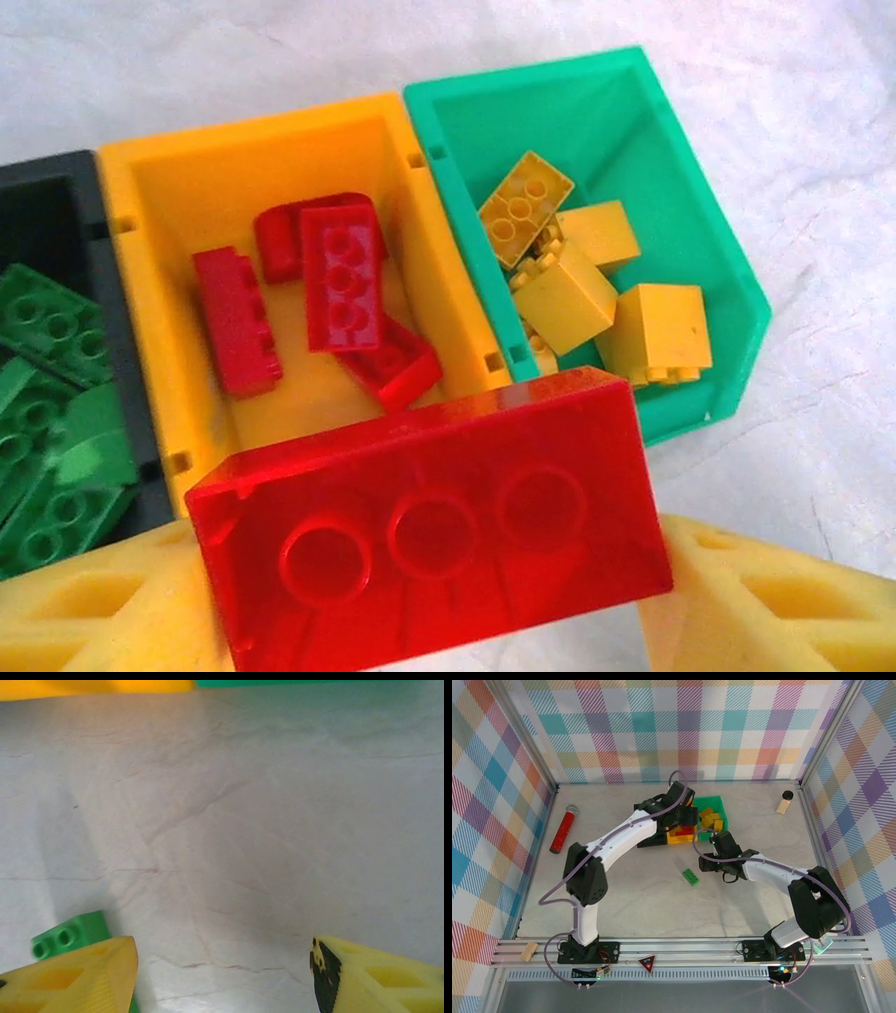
Range to the point at [892, 363] in inches? Leave out the unit. -> 12.9
Distance between the translucent red brick located at [434, 540] and the black bin located at [56, 210] please
In inches, please. Leave out the unit. -> 8.6
Which is nearer to us in this shot, the translucent red brick located at [434, 540] or the black bin located at [56, 210]? -> translucent red brick
Less than 2 in from the camera: is that where the point at [445, 530] is? -> nope
Is it the point at [343, 89] or the point at [241, 592] that's farther from the camera? -> point at [343, 89]
How far does the point at [609, 508] lie from the point of view of this shot in inches? Leave out the unit. -> 3.1
